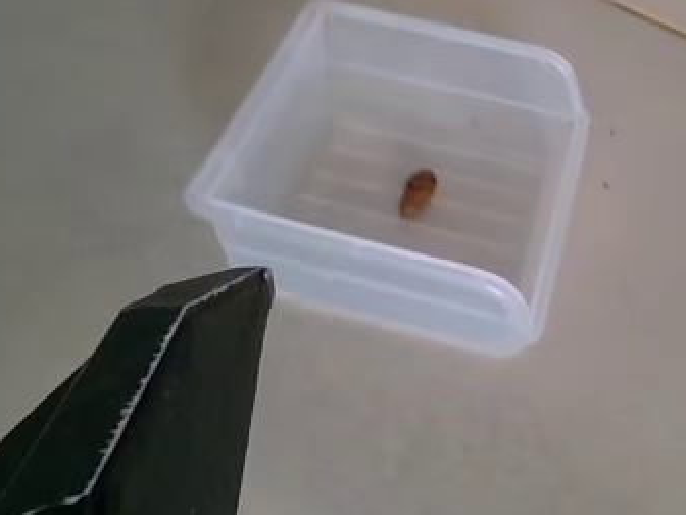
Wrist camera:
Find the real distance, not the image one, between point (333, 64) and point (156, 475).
About 25.4 centimeters.
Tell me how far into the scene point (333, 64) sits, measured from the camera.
Around 30.7 centimeters.
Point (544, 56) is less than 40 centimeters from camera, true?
yes
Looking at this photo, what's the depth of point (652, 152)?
Close to 29.9 centimeters.
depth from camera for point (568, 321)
It's roughly 25.3 centimeters from the lens.
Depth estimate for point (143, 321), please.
7.8 centimeters, roughly.
